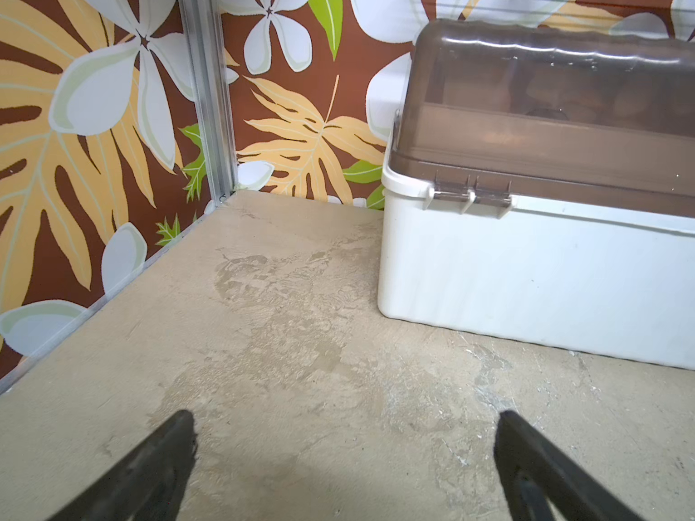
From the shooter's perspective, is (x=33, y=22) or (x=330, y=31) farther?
(x=330, y=31)

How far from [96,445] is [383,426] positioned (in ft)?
0.602

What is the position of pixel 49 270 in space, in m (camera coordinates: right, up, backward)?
(-0.280, -0.008, -0.284)

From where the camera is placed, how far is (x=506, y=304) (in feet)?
0.840

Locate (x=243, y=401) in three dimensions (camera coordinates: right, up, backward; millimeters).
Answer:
(-75, -95, -221)

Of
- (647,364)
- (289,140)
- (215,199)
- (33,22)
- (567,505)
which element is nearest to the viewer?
(567,505)

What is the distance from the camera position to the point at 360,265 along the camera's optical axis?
362 millimetres

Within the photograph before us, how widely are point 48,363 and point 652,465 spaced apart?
1.436ft

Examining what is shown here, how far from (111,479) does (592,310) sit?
1.002 ft

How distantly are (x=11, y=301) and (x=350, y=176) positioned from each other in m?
0.417

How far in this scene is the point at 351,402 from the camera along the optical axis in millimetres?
227

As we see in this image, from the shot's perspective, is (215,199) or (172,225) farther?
(215,199)

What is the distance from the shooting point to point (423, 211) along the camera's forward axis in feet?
0.715

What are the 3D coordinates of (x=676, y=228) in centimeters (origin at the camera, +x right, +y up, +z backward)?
(20.9, 1.9, -19.5)

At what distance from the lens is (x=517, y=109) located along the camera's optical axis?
0.605 feet

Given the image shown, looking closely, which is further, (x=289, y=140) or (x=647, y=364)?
(x=289, y=140)

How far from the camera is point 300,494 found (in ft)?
0.591

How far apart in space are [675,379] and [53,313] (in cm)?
57.4

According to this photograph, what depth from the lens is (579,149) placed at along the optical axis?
188 millimetres

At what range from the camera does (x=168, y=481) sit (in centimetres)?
8.1

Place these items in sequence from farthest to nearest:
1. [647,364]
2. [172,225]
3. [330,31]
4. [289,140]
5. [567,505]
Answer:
[289,140] → [172,225] → [330,31] → [647,364] → [567,505]

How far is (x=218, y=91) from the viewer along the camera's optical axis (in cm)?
44.8

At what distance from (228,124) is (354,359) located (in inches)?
16.27
